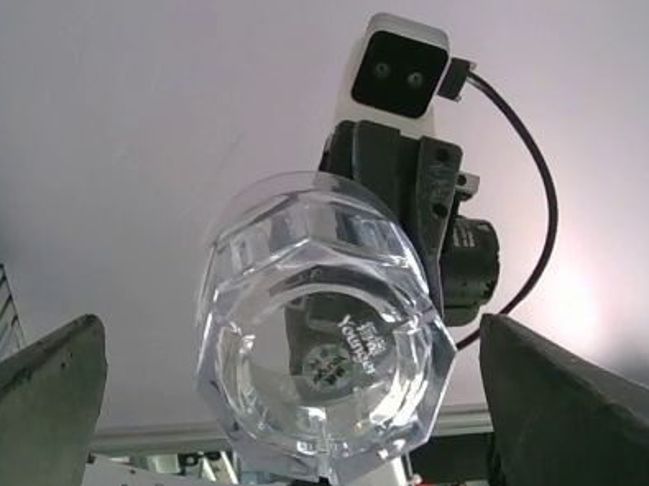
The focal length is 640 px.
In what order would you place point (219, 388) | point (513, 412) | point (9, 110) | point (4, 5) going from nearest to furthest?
1. point (513, 412)
2. point (219, 388)
3. point (4, 5)
4. point (9, 110)

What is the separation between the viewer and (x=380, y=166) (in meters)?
0.293

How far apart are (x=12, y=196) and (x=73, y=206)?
0.219 ft

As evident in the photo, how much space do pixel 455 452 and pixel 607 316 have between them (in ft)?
0.992

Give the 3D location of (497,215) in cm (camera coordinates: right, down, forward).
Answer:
(21.0, -3.3, 78.9)

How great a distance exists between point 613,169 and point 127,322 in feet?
2.088

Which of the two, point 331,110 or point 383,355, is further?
point 331,110

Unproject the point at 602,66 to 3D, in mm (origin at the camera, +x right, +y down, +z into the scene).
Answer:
(307, -196, 718)

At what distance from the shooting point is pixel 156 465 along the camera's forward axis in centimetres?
90.8

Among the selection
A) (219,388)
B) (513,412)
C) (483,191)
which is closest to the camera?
(513,412)

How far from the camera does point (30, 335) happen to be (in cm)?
81.0

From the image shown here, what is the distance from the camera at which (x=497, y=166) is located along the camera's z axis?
0.755 m

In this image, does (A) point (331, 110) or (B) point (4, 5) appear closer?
(B) point (4, 5)

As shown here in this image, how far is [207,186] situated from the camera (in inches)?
28.83

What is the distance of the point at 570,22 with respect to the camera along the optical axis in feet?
2.258

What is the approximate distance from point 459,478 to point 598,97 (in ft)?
2.012

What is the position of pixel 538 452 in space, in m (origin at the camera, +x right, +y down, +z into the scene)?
(0.038, 0.037, 0.113)

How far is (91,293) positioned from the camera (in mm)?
788

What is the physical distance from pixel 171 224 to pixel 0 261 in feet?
0.696

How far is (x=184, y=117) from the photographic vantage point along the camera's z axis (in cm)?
68.7

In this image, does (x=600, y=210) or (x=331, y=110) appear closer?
(x=331, y=110)

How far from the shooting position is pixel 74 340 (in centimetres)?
12.6

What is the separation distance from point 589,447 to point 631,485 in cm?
1.2
